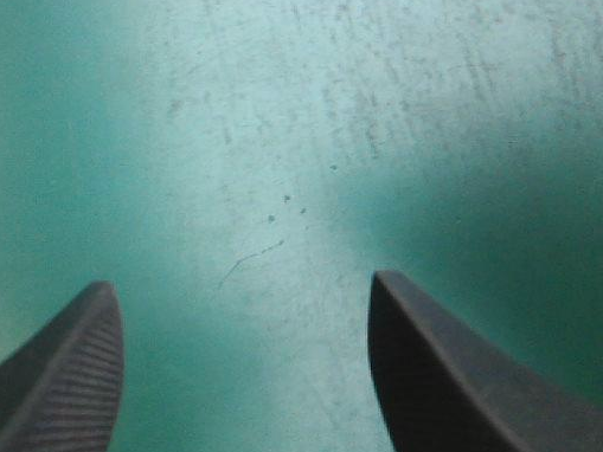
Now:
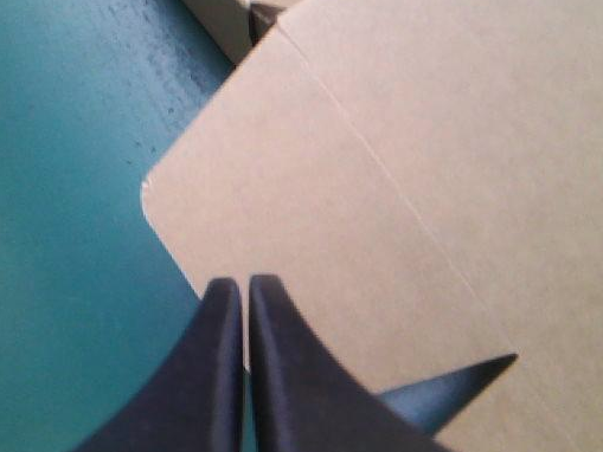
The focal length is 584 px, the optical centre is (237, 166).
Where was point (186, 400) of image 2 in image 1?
on the gripper
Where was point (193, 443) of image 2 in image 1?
on the gripper
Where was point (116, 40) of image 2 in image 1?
[290, 81]
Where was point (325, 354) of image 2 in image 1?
on the gripper
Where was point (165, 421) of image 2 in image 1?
on the gripper
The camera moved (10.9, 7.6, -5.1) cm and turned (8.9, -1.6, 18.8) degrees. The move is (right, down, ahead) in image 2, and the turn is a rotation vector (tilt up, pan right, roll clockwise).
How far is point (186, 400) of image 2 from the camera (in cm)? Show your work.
Same point in image 1: it moves with the camera, so can't triangulate
Depth ≈ 7.4 cm
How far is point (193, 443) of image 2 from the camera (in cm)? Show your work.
Same point in image 1: it moves with the camera, so can't triangulate
Depth ≈ 6.4 cm
